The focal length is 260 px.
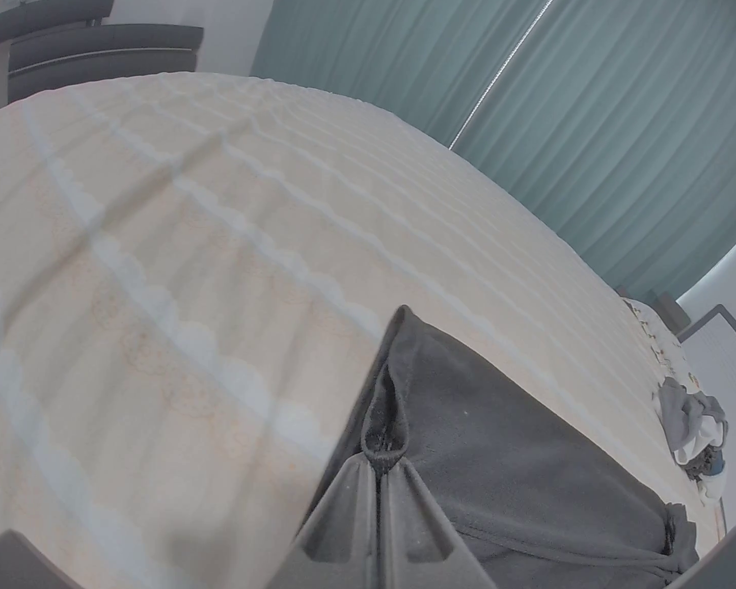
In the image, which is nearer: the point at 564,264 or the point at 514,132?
the point at 564,264

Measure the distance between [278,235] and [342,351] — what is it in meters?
0.093

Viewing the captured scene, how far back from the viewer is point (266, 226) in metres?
0.172

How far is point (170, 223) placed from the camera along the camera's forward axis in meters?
0.134

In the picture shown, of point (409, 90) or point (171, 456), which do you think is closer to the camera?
point (171, 456)

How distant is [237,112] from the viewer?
30.6cm

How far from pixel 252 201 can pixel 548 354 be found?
0.301 meters

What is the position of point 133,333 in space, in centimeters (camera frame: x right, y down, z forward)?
(-9.9, 1.4, 8.9)

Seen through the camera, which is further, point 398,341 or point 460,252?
point 460,252

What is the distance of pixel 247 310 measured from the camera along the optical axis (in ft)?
0.412

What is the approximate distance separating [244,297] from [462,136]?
1614mm

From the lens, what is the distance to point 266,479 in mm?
78

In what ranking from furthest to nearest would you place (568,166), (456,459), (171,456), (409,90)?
(409,90) > (568,166) > (456,459) > (171,456)

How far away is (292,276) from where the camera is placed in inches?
6.08

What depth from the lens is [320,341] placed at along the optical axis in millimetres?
132

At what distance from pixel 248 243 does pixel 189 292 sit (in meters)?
0.051

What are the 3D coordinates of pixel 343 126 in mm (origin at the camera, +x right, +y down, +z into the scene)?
(-49, -335, 481)

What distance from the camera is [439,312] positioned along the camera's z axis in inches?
7.59

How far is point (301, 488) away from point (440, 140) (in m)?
1.693

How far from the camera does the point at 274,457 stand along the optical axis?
0.278ft

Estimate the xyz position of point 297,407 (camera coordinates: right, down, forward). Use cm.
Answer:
(-3.0, 4.7, 10.3)

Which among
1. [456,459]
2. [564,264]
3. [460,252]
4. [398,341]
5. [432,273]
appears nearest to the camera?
[456,459]

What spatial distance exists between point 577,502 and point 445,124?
5.523 feet
